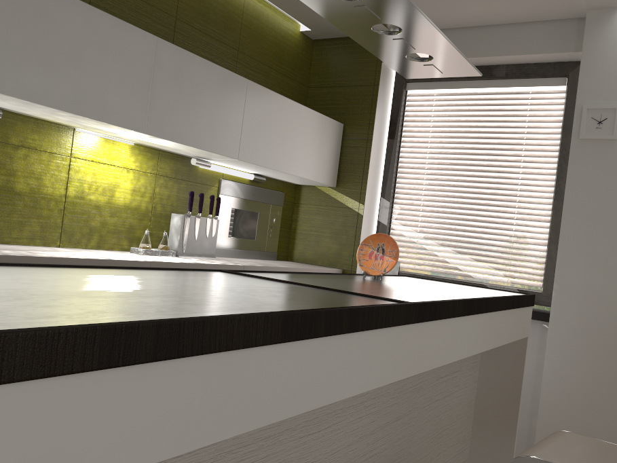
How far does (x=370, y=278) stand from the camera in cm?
250

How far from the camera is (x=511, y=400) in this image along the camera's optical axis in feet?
9.11

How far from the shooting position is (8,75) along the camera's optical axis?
2113 millimetres

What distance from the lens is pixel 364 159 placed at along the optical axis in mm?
4010

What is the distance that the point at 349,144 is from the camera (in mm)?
4081

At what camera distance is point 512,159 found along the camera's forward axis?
12.1 feet

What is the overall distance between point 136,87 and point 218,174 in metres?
1.05

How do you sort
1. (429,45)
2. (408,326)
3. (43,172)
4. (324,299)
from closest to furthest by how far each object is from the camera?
(324,299) → (408,326) → (429,45) → (43,172)

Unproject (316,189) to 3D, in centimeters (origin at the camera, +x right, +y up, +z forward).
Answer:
(6, 29, 419)

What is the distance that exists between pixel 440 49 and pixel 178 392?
168cm

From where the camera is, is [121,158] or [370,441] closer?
[370,441]

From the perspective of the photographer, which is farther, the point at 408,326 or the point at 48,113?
the point at 48,113

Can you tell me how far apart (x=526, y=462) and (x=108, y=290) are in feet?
4.11

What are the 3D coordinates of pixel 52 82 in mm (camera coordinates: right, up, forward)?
(-953, 555, 2257)

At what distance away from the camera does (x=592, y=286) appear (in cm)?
312

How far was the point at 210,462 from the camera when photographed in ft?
4.06

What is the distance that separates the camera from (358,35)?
82.5 inches

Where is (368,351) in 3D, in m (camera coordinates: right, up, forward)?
(0.14, -0.27, 1.34)

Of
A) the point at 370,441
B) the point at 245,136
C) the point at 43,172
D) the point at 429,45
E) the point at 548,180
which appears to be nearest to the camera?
the point at 370,441

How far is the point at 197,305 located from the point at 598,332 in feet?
8.83

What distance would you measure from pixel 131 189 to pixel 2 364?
99.3 inches

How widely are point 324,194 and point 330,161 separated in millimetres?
265

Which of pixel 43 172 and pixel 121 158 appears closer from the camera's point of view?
pixel 43 172
